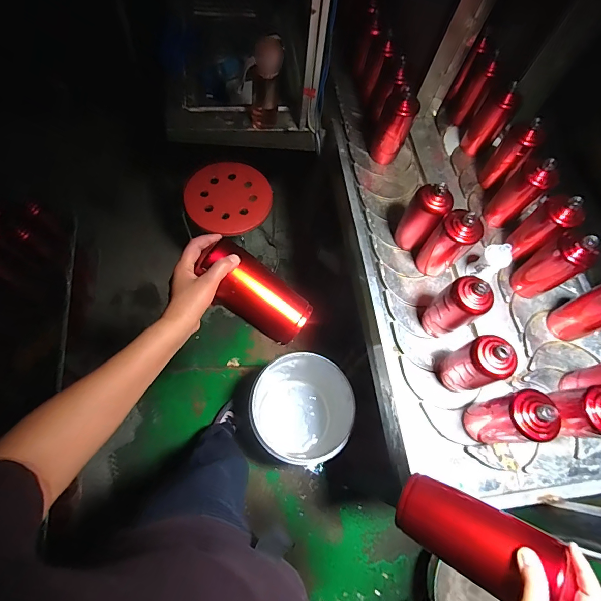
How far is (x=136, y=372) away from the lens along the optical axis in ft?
1.383

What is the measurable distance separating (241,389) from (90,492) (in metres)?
0.616

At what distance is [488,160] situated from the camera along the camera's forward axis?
99.5cm

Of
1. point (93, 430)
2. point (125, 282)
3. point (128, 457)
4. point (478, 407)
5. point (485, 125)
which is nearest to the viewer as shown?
point (93, 430)

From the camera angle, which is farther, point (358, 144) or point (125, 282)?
point (125, 282)

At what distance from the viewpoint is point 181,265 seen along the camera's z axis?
48.5 cm

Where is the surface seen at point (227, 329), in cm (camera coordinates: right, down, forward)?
(-29.6, 11.7, 146.9)

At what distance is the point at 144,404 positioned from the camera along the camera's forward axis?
135.4 centimetres

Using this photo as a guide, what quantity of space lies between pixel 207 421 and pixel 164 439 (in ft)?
0.538

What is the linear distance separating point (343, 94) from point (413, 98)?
451mm

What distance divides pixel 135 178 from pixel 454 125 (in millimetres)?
1278

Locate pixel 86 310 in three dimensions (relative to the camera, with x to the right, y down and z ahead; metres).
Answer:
(-0.860, 0.039, 1.434)

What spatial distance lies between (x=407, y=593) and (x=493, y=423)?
0.893 metres

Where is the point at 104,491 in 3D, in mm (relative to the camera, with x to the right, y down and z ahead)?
(-686, 667, 1268)

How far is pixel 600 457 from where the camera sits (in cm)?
77.5

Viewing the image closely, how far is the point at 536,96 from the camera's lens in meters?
1.059

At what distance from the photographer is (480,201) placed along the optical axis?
1007 mm

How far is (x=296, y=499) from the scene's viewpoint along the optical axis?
1304 mm

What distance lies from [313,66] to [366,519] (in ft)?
4.662

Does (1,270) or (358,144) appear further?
(1,270)

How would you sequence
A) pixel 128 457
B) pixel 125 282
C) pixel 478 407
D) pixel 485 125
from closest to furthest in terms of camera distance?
1. pixel 478 407
2. pixel 485 125
3. pixel 128 457
4. pixel 125 282

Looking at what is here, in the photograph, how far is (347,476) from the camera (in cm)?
134.7

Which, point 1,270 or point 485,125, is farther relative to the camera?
point 1,270
